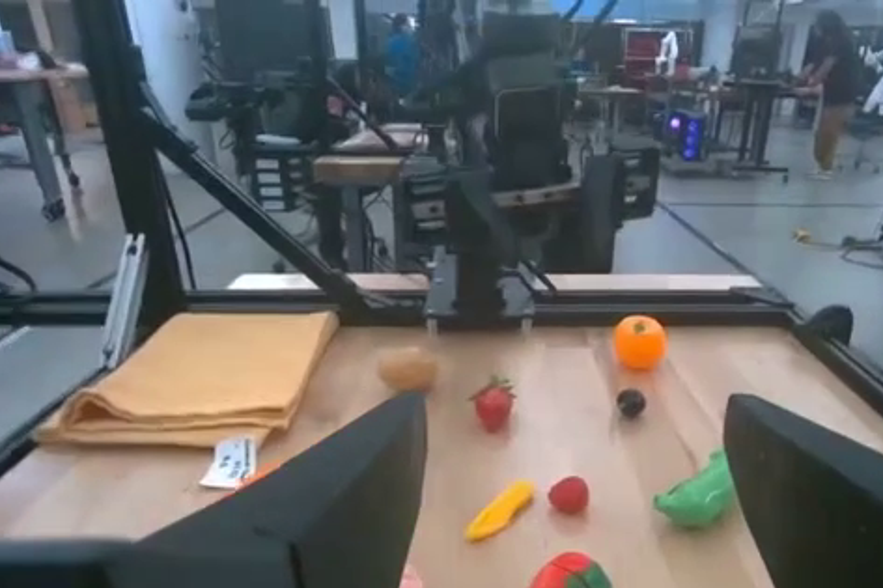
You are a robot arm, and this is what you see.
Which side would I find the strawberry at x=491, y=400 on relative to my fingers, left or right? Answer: It's left for the strawberry at x=491, y=400.
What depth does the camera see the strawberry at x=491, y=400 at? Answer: 50.4 centimeters from the camera.
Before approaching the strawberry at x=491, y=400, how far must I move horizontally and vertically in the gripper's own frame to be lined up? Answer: Move 3.2 centimeters left and 17.6 centimeters down.
